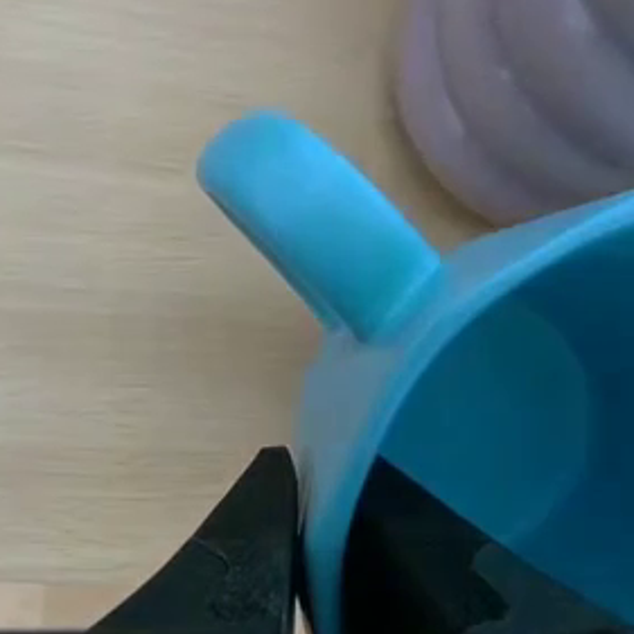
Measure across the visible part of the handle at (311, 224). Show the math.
Real size ≈ 1.5 cm
Opposite edges: (270, 264), (364, 176)
Apparent size = √((364 − 270)² + (264 − 176)²) = 129 px
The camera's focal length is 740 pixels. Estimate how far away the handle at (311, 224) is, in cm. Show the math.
Depth = focal length × real size ÷ apparent size = 740 × 1.5 ÷ 129 = 8.6 cm
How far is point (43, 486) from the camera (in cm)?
18.2
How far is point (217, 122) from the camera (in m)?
0.195
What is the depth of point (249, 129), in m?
0.090
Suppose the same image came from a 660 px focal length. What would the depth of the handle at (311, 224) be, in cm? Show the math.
Depth = focal length × real size ÷ apparent size = 660 × 1.5 ÷ 129 = 7.7 cm
